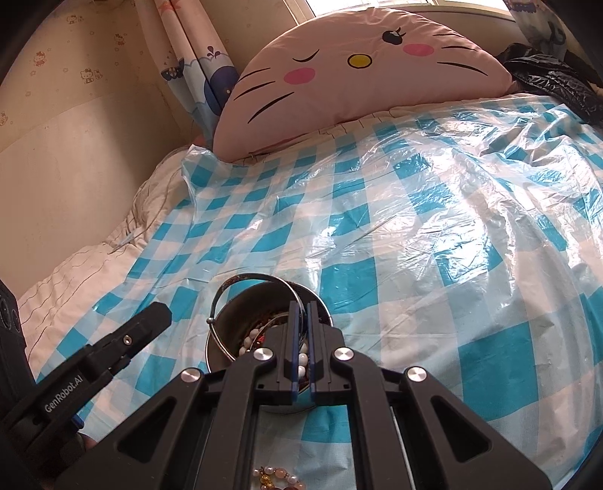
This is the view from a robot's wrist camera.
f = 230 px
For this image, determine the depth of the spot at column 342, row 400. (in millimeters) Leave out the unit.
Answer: 67
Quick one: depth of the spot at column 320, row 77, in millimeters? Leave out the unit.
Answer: 559
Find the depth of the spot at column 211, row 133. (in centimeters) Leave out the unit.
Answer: 72.4
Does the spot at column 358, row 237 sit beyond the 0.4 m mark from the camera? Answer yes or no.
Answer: No
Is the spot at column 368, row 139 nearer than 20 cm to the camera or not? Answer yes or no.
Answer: No
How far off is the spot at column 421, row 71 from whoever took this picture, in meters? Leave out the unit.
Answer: 0.449
